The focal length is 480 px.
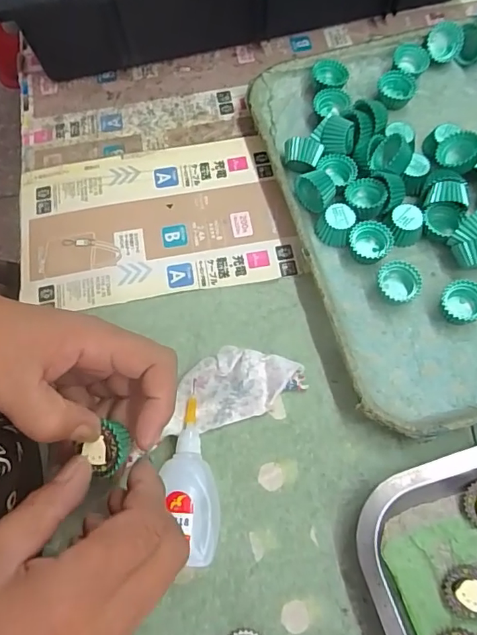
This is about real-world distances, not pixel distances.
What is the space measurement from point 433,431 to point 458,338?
77 millimetres

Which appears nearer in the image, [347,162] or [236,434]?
[236,434]

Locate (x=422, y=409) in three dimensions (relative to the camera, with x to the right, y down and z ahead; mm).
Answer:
(125, 62, 327)

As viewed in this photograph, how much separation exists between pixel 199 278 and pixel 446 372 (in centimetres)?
19.2

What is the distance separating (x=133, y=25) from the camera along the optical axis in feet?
1.306

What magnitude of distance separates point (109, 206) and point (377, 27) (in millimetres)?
316

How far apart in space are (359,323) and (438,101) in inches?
9.13

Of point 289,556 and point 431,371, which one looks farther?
point 431,371

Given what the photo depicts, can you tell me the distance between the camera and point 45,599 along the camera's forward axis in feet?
0.648

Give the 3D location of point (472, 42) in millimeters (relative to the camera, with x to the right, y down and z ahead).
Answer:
(210, -247, 433)

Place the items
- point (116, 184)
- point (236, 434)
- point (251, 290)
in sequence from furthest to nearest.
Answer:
1. point (116, 184)
2. point (251, 290)
3. point (236, 434)

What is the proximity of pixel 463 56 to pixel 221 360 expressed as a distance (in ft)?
1.173

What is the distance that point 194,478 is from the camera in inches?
11.75

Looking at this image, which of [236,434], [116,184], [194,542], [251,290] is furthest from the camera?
[116,184]

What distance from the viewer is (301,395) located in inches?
13.36

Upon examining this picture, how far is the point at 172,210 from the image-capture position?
1.319 ft

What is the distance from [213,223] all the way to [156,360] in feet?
0.556

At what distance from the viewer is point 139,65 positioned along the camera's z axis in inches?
18.21

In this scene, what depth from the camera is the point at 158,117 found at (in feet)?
1.452

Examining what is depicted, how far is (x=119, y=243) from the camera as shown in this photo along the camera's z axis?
391 mm

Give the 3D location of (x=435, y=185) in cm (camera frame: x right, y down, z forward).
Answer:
(15.0, -10.0, 36.8)

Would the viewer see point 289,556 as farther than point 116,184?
No

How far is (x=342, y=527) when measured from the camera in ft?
1.006
